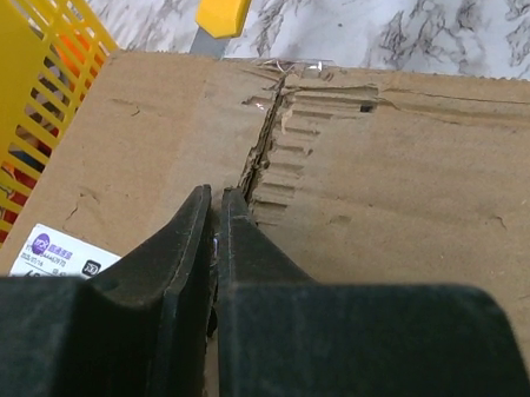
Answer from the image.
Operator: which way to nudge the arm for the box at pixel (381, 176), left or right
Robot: Right.
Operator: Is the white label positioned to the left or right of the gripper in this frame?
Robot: Left.
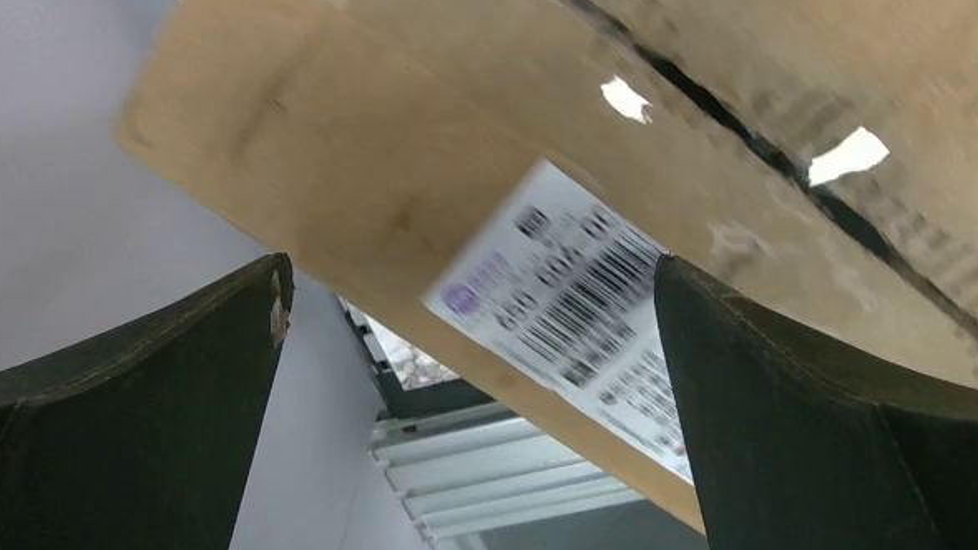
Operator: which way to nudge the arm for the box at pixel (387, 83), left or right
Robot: Left.
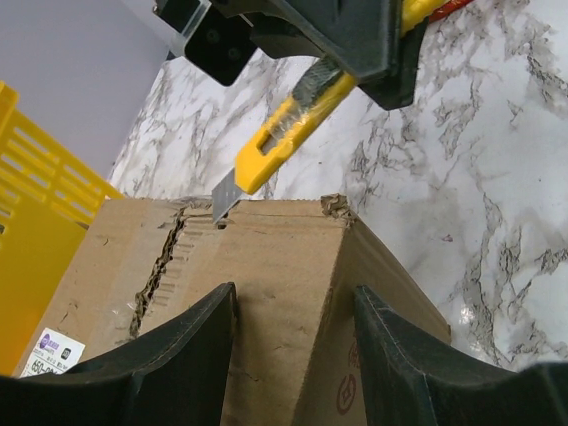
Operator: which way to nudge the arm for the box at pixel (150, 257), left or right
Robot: Left.
